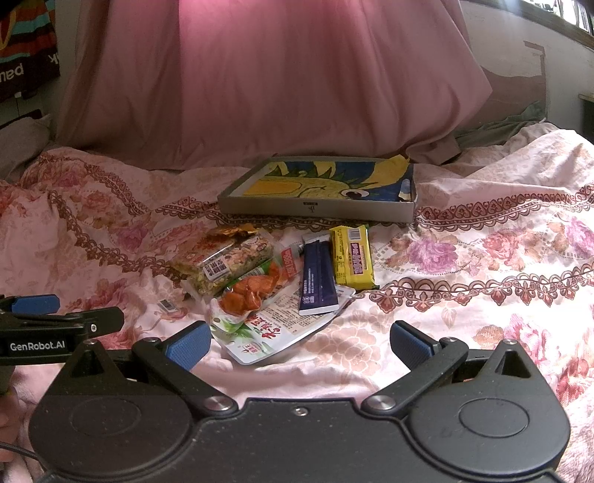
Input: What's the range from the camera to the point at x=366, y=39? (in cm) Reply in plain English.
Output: By my estimate, the point at x=366, y=39 is 46.9 cm from the camera.
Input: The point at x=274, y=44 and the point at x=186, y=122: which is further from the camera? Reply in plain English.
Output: Seen from the camera, of the point at x=274, y=44 and the point at x=186, y=122 the further one is the point at x=186, y=122.
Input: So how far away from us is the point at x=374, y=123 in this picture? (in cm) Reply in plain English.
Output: Measured from the camera, the point at x=374, y=123 is 60.7 cm away.
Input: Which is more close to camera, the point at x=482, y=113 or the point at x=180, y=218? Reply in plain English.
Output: Between the point at x=482, y=113 and the point at x=180, y=218, the lens is nearest to the point at x=180, y=218.
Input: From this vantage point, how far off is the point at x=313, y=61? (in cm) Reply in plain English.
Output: Looking through the camera, the point at x=313, y=61 is about 60.9 cm away.
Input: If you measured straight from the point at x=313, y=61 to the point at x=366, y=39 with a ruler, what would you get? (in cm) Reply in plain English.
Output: The distance from the point at x=313, y=61 to the point at x=366, y=39 is 18.3 cm.
